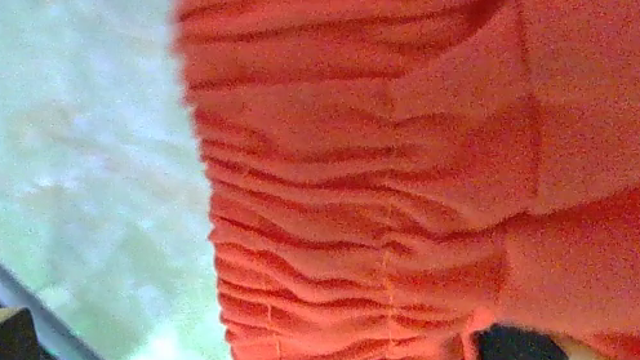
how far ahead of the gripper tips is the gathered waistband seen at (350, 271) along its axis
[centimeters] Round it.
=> ~2 centimeters
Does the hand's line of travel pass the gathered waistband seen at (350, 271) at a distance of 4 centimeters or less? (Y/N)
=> Y
